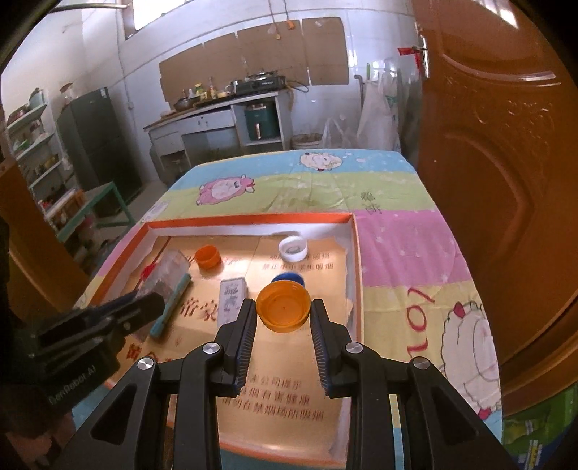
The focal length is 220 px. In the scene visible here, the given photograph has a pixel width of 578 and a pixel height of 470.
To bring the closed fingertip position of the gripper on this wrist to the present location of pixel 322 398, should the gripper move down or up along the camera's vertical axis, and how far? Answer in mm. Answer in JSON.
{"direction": "down", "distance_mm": 73}

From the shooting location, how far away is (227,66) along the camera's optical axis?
145.6 cm

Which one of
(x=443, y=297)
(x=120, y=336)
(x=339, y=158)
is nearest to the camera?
(x=120, y=336)

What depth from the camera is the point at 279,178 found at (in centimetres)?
39.3

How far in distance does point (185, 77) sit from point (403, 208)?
7.597 feet

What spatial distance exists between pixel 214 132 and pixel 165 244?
1799mm

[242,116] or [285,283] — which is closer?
[285,283]

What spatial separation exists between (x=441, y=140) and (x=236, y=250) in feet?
2.497

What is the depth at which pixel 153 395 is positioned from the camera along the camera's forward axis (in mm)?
53

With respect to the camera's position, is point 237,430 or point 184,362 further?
point 237,430

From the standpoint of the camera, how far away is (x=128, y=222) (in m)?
1.383

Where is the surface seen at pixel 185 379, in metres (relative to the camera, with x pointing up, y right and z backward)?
(-0.044, -0.033, -0.060)

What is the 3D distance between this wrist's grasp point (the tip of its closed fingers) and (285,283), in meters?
0.016

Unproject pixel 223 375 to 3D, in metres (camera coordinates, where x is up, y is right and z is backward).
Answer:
(-0.046, -0.022, -0.070)

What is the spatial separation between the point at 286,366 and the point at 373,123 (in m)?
1.334

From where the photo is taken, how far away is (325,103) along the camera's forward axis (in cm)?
157.2

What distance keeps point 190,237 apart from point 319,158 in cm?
30.9

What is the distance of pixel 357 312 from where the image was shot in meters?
0.160

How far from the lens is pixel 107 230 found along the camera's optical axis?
1567 millimetres

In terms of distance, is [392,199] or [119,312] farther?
[392,199]

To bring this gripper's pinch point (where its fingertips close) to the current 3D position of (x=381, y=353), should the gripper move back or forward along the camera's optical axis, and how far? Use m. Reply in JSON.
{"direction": "forward", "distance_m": 0.023}

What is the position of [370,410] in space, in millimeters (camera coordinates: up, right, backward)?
(-47, 24, -48)

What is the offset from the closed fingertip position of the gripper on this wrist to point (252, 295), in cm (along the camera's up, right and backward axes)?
(-0.9, -3.2, -8.0)

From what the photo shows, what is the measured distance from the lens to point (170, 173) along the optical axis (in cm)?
184.7

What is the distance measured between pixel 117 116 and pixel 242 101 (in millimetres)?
1874

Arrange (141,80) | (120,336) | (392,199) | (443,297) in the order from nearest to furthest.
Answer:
(120,336) < (443,297) < (392,199) < (141,80)

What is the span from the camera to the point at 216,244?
0.274 metres
